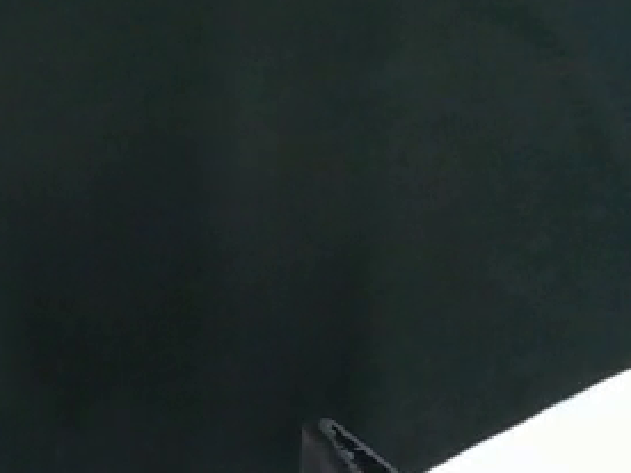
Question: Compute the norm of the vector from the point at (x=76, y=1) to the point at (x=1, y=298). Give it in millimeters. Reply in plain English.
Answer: The point at (x=76, y=1) and the point at (x=1, y=298) are 52 mm apart.

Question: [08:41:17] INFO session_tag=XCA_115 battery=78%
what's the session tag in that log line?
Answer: the session tag is XCA_115.

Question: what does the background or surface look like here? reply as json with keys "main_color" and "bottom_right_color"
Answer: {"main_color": "very dark green-black", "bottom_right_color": "white"}

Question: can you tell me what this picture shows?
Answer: a dark, almost black surface that looks like cloth fills most of the view, with a bright white area in the bottom right corner and the tip of what looks like a gripper at the bottom edge.

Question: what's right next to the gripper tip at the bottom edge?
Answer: the dark, cloth-like surface

